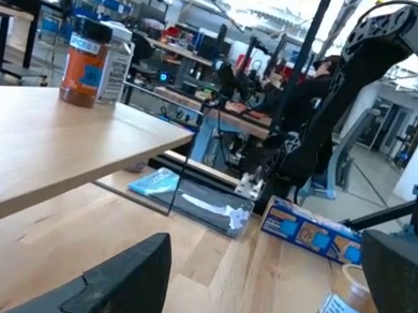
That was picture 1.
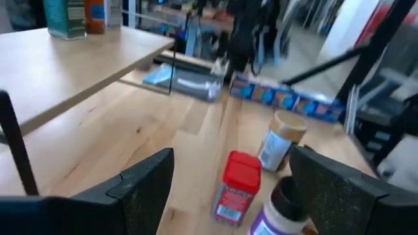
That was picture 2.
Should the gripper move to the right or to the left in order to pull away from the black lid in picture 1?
Right

